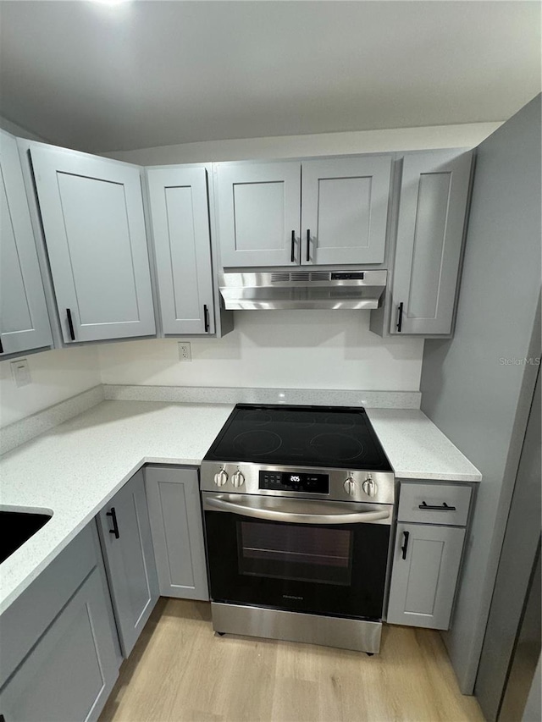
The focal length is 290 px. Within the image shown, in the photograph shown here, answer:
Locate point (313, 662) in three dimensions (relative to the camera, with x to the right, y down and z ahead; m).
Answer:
(0.20, 1.44, 1.40)

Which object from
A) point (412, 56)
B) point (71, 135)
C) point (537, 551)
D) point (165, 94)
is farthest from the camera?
point (71, 135)

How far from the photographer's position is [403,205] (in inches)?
52.1

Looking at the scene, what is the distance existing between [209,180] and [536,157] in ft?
4.11

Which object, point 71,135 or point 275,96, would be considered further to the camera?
point 71,135

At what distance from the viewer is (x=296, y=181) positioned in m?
1.35

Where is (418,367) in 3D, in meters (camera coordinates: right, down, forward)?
(0.90, 0.04, 1.78)

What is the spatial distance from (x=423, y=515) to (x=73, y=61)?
7.47 feet

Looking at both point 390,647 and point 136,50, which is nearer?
point 136,50

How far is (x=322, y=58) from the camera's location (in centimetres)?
109

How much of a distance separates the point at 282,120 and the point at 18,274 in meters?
1.41

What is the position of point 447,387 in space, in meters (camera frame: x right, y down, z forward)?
(0.88, 0.13, 1.46)

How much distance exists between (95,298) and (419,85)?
1.70 meters

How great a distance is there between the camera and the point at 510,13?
91cm

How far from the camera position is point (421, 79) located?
1.20 meters

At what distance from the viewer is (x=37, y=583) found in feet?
2.76

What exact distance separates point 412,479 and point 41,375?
192cm

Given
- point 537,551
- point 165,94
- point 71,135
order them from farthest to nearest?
point 71,135 → point 165,94 → point 537,551

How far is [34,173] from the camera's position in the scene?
3.89 ft

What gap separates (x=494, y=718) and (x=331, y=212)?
215 cm

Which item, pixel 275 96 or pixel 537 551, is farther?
pixel 275 96

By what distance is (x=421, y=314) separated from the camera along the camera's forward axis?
56.0 inches

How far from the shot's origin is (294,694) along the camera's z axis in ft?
4.21
